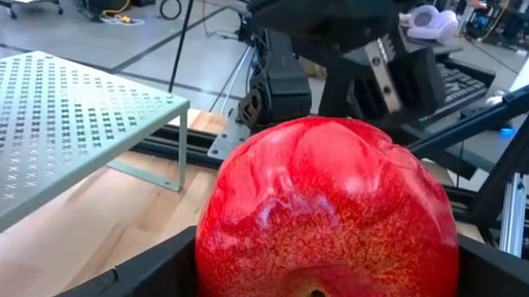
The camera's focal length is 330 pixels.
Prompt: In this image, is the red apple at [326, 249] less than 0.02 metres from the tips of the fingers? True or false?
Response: False.

